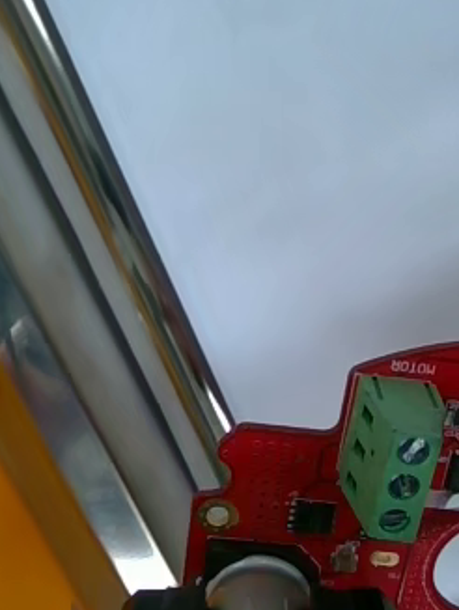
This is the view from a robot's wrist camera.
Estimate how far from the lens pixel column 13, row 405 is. Close to 0.166m.
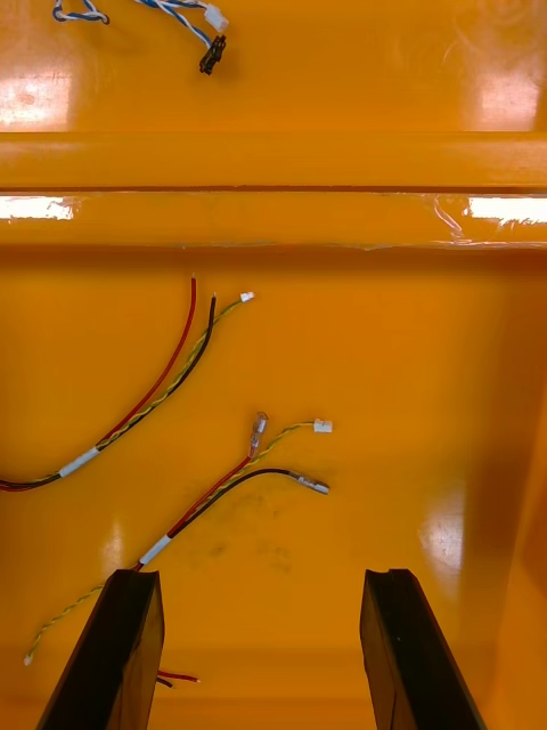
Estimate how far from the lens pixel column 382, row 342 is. Close to 0.212m.
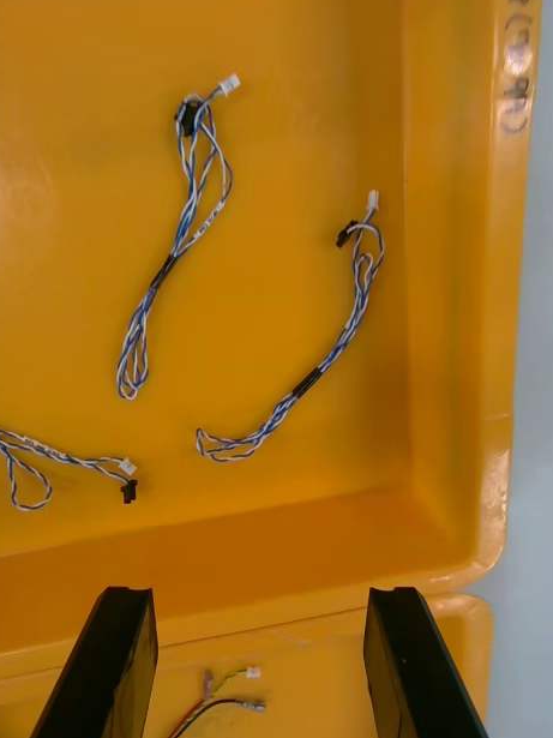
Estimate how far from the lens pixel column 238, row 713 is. Close to 0.331m.
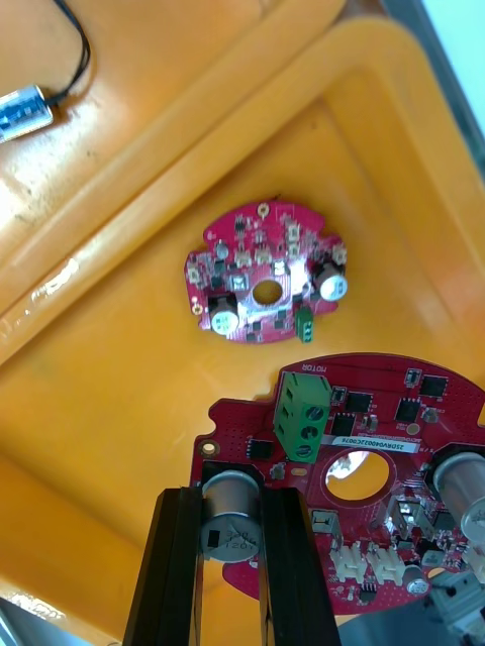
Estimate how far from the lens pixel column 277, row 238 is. Close to 0.214m.
